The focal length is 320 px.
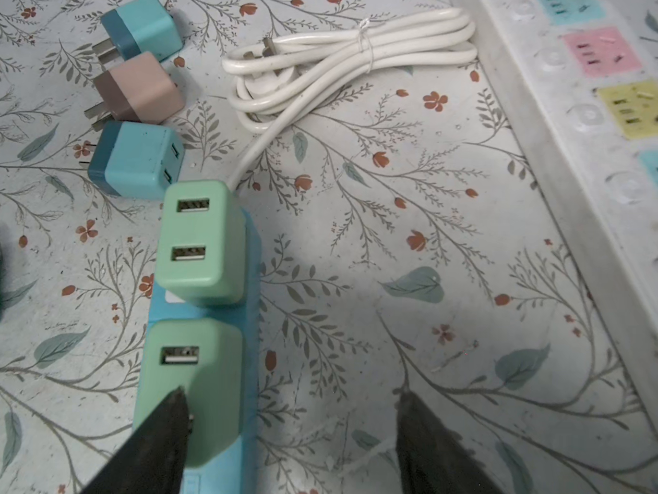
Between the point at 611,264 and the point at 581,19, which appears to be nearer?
the point at 611,264

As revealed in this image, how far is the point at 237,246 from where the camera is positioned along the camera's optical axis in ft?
0.418

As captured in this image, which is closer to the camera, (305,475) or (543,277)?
(305,475)

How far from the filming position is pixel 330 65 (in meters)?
0.203

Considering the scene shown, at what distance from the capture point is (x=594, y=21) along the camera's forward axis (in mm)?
216

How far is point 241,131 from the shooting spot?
218 mm

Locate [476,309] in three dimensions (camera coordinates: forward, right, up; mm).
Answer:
(188, 78, -31)

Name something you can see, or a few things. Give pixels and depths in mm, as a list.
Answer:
- green plug [194,373]: 100 mm
- desk [399,243]: 198 mm
- blue power strip [221,493]: 130 mm

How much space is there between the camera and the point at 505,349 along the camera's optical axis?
182 millimetres

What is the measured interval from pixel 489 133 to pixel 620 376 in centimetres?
14.2

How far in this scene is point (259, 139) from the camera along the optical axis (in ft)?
0.643

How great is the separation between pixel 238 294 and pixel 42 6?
337mm

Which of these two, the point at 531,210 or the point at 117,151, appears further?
the point at 531,210

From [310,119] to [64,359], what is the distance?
8.02 inches

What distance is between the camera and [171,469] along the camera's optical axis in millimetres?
79

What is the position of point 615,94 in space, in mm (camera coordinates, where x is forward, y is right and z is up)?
(198, 161, 82)

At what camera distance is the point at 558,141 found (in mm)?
190

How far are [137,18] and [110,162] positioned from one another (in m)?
0.119
